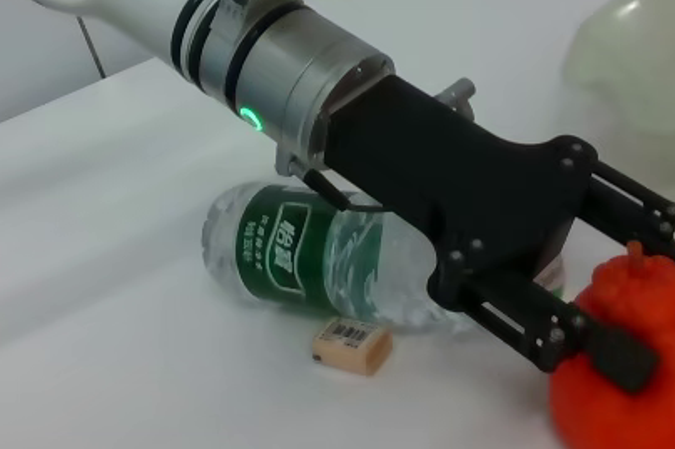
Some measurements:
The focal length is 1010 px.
Can the hand, opened 5 cm, get around the tiny tan eraser? Return a boolean.
=> True
Tell me the distance from the viewpoint to the bottle. Answer in a sentence.
=> The scene depth at the bottle is 47.8 cm.
how long is the tiny tan eraser
Answer in a sentence.
=> The longest visible dimension of the tiny tan eraser is 3.4 cm.
